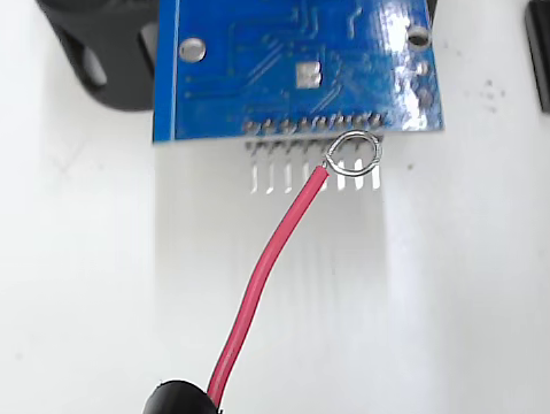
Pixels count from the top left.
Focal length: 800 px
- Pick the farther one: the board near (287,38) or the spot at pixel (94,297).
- The spot at pixel (94,297)
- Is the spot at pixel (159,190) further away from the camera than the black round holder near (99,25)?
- Yes
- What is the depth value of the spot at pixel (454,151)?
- 311 mm
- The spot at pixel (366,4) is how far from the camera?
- 248 mm
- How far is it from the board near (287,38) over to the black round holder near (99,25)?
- 70 mm
